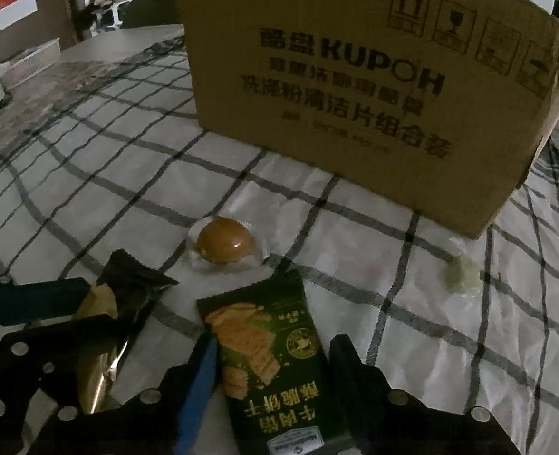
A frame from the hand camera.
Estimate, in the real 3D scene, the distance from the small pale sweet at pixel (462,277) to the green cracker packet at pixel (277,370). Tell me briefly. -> Estimated: 4.6 inches.
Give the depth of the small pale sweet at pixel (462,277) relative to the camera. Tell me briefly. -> About 5.6 inches.
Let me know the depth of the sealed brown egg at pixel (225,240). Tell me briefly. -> 5.9 inches.
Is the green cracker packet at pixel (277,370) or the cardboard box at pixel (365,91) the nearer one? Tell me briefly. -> The closer one is the green cracker packet.
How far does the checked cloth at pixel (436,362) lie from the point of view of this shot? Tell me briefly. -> I'd estimate 4.7 inches.
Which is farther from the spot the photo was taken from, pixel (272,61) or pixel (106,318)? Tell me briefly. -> That would be pixel (272,61).
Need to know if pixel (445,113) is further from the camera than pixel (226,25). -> No.
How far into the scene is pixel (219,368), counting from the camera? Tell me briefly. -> The depth is 4.4 inches.
